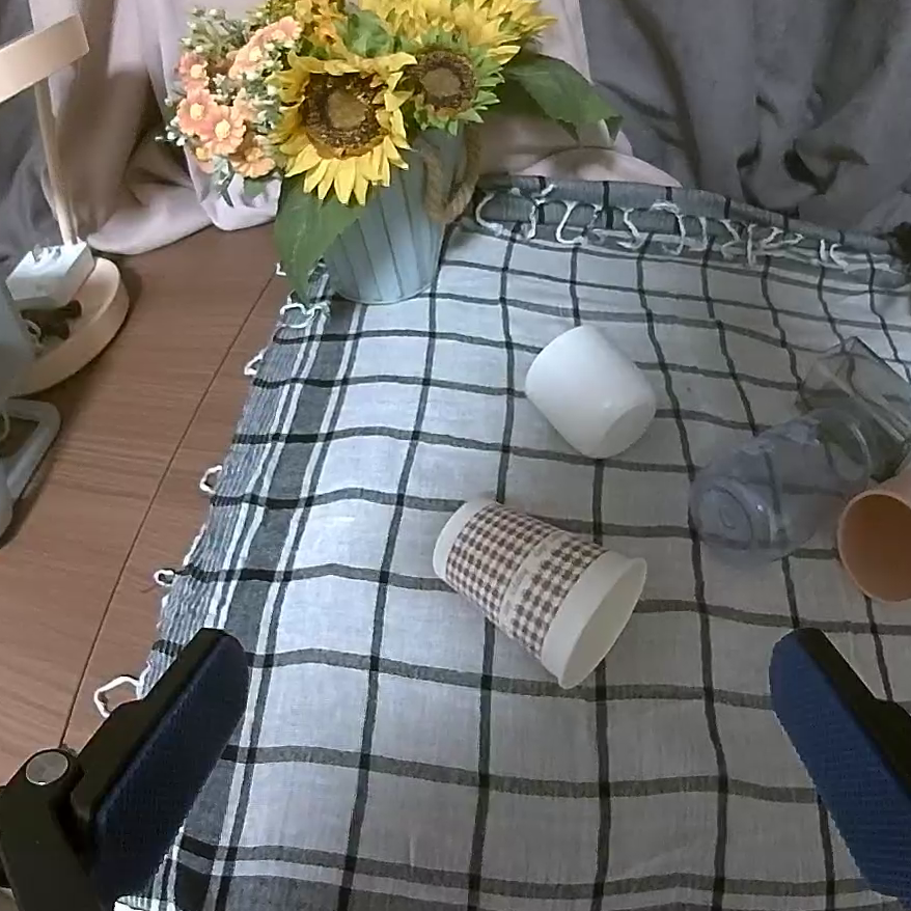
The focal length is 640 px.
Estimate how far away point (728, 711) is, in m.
0.306
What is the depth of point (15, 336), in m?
0.340
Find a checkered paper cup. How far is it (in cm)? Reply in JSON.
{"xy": [547, 588], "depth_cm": 28.6}
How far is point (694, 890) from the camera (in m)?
0.243
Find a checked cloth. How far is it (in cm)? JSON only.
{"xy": [414, 808], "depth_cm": 27.0}
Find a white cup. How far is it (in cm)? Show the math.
Location: (587, 387)
Endpoints: (545, 347), (637, 439)
Span in the image = √((637 - 545)² + (439 - 347)²) = 130 px
Physical span ≈ 8.2 cm
Depth = focal length · physical span / span in the image = 640 · 8.2 / 130 = 40.4 cm
